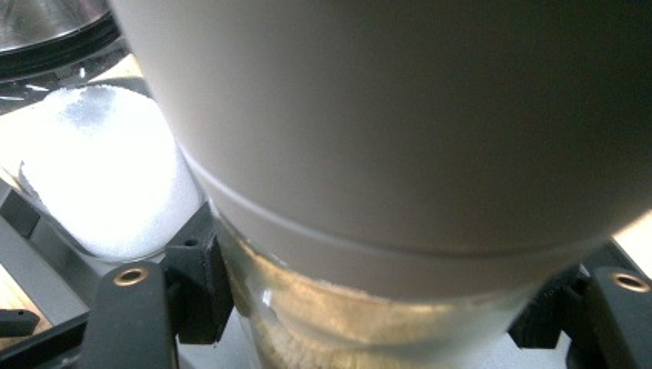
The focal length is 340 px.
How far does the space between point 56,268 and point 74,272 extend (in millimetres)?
10

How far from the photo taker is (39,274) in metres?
0.128

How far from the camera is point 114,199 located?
13.9cm

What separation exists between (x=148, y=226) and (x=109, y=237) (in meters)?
0.016

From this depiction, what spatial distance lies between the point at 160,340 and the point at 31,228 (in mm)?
141

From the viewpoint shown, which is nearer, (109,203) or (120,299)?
(120,299)

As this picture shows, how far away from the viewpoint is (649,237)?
0.234 meters

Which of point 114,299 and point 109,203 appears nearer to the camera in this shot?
point 114,299

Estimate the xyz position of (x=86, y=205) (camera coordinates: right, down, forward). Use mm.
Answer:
(-98, 9, 136)

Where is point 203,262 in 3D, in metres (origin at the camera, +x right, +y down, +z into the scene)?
(-0.026, 0.016, 0.070)

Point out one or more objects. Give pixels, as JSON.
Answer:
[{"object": "lid", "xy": [399, 154]}]

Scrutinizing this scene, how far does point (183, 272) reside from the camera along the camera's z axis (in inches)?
2.79

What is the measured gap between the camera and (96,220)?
0.142 meters

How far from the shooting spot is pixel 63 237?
0.152 meters

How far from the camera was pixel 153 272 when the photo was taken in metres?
0.065

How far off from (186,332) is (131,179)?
3.51 inches

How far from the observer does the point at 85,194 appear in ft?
0.437
